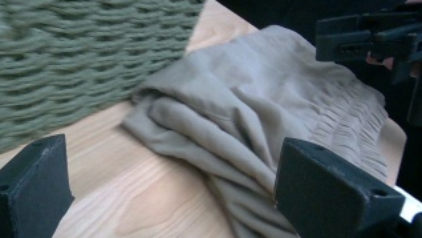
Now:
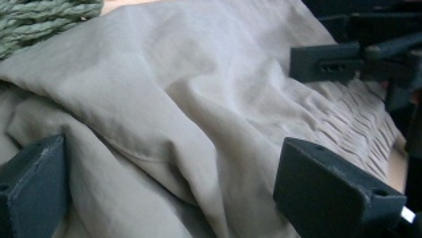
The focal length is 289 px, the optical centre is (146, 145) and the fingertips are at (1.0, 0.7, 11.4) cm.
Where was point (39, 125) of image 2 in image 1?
[168, 110]
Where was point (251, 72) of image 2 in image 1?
[273, 85]
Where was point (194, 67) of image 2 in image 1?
[238, 80]
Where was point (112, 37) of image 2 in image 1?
[195, 66]
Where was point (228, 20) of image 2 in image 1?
[253, 54]
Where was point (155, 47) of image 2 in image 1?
[215, 71]
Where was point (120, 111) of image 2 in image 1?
[211, 96]
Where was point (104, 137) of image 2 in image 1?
[202, 110]
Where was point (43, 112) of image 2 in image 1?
[170, 103]
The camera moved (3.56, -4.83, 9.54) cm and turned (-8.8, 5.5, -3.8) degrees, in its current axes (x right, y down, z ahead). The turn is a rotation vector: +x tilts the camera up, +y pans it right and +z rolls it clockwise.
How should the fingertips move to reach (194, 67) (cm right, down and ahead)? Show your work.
Match in image 1: (238, 80)
Lens distortion: small
With the camera's turn undone = (238, 80) rotated by (8.8, -5.5, 3.8) degrees = (217, 39)
Parallax in y = 39 - 67 = -28 px
Pixels from centre = 39 - 145 = -106 px
Depth = (focal length * move down - pixels from centre * move ahead) / parallax = (289 * (-4.83) - (-106) * 9.54) / (-28) = (-1395.87 - (-1011.24)) / (-28) = -384.63 / (-28) = 13.7 cm
Right of the camera = (x - centre x) * depth / focal length = (194 - 146) * 13.7 / 289 = 2.3 cm
Down from the camera = (y - centre y) * depth / focal length = (67 - 145) * 13.7 / 289 = -3.7 cm
From the fingertips = (right, down, depth) - fingertips = (2.3, -3.7, 13.7) - (1.0, 0.7, 11.4) = (1.3, -4.4, 2.3) cm
Between the fingers? no
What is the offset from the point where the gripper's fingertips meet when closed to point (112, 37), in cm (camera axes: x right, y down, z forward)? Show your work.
Match in image 1: (195, 66)
Lens distortion: small
With the camera's turn undone = (195, 66) rotated by (8.8, -5.5, 3.8) degrees = (176, 20)
Parallax in x = 176 - 112 = 64 px
Pixels from centre = 176 - 146 = 30 px
Depth = (focal length * move right - pixels from centre * move ahead) / parallax = (289 * 3.56 - 30 * 9.54) / 64 = (1028.84 - 286.2) / 64 = 742.64 / 64 = 11.6 cm
Right of the camera = (x - centre x) * depth / focal length = (112 - 146) * 11.6 / 289 = -1.4 cm
Down from the camera = (y - centre y) * depth / focal length = (37 - 145) * 11.6 / 289 = -4.3 cm
From the fingertips = (right, down, depth) - fingertips = (-1.4, -4.3, 11.6) - (1.0, 0.7, 11.4) = (-2.4, -5.0, 0.2) cm
Between the fingers? no
